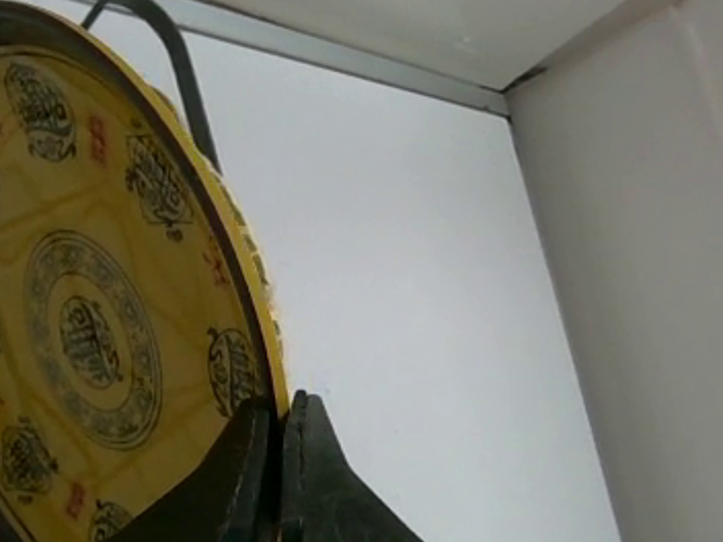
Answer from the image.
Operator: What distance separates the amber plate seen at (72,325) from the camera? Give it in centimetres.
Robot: 18.7 cm
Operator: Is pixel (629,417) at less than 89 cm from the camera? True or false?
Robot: True
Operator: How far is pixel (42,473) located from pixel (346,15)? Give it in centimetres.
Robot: 44.7 cm
